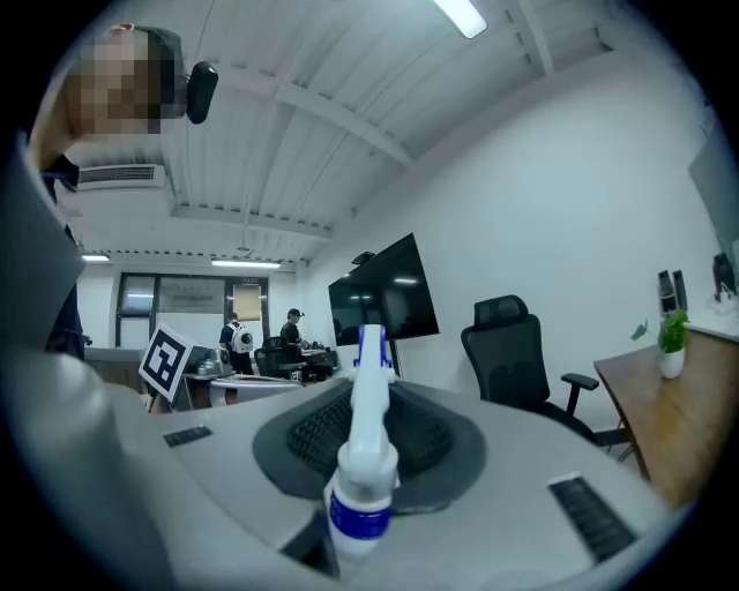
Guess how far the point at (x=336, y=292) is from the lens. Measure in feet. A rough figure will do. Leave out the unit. 6
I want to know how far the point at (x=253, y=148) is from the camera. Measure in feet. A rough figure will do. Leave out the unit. 4
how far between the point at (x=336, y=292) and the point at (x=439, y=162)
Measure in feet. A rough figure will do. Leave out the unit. 6
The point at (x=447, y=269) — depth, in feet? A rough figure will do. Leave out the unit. 4
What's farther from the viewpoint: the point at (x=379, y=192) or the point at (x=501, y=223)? point at (x=379, y=192)
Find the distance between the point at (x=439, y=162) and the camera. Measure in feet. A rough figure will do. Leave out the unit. 4
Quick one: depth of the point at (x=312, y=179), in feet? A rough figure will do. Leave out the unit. 6
